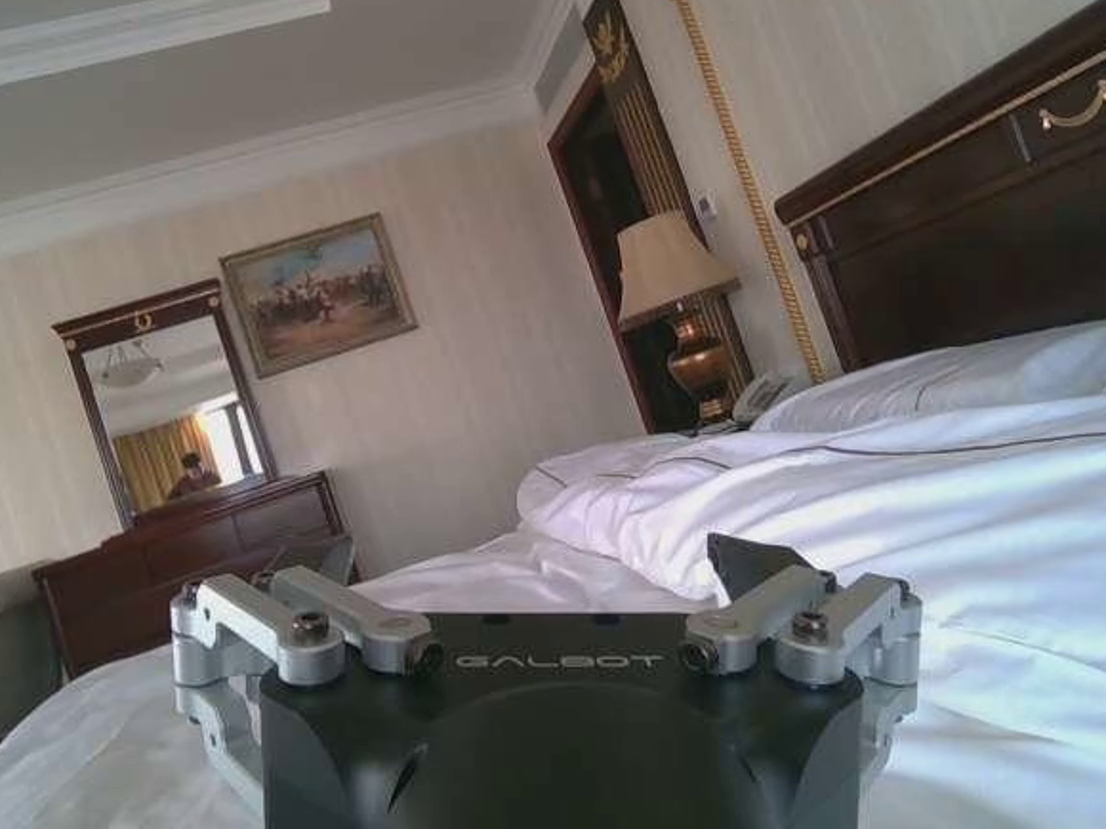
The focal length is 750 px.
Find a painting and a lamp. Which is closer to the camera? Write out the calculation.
Painting: at (321, 294), depth ≈ 355.1 cm
Lamp: at (668, 267), depth ≈ 243.0 cm
Comparison: 243.0 < 355.1
Answer: lamp
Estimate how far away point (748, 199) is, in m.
2.324
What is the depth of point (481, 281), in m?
3.701
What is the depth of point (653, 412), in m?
3.638
